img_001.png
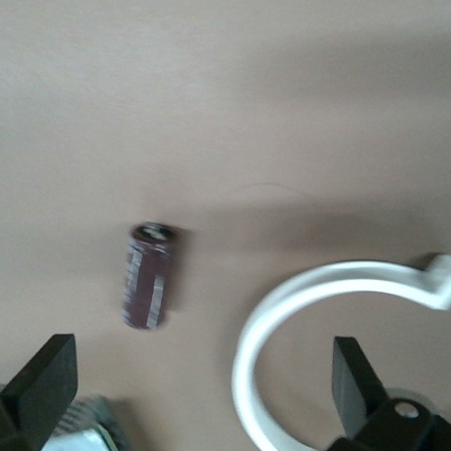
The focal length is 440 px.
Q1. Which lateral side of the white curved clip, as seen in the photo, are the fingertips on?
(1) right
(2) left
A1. 2

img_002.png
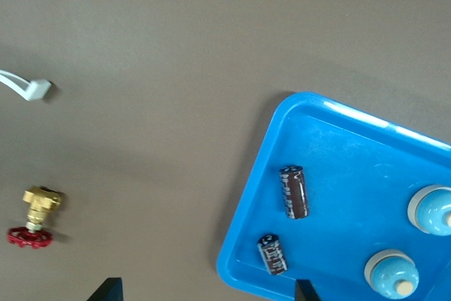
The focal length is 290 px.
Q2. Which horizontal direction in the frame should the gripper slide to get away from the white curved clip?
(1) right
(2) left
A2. 1

